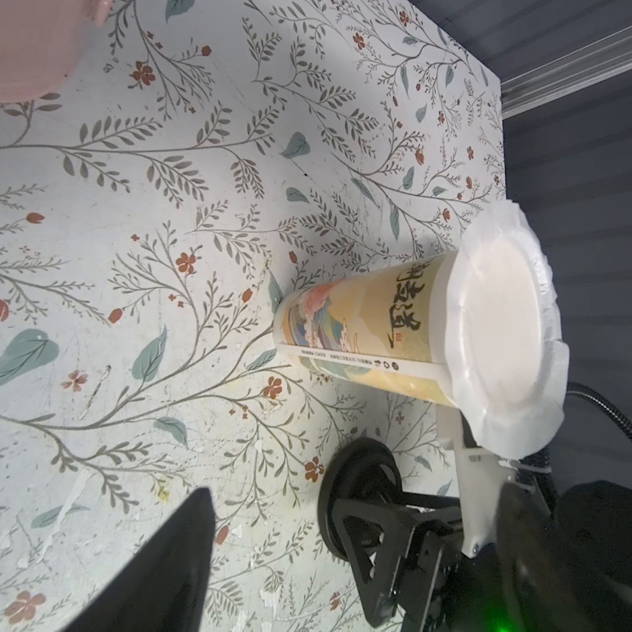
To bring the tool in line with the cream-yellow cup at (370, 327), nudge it right.
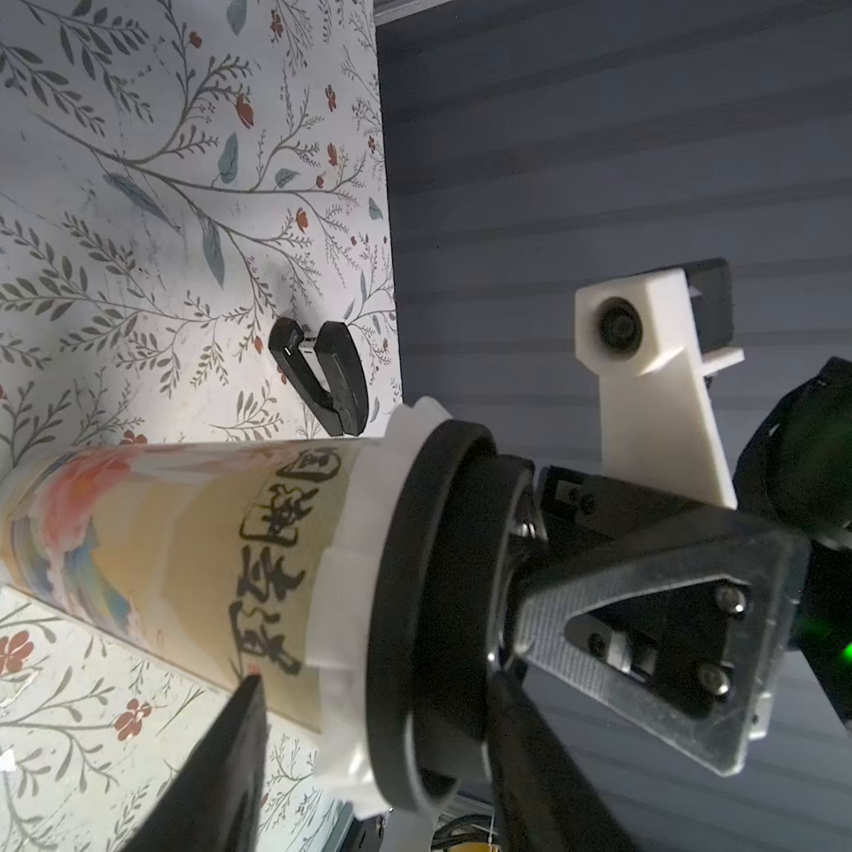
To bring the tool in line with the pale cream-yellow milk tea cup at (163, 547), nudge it left.
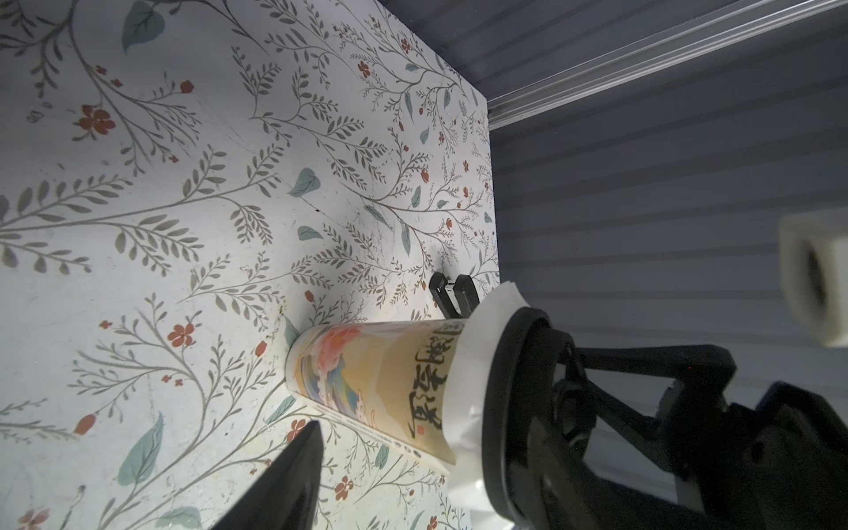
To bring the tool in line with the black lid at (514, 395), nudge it right.
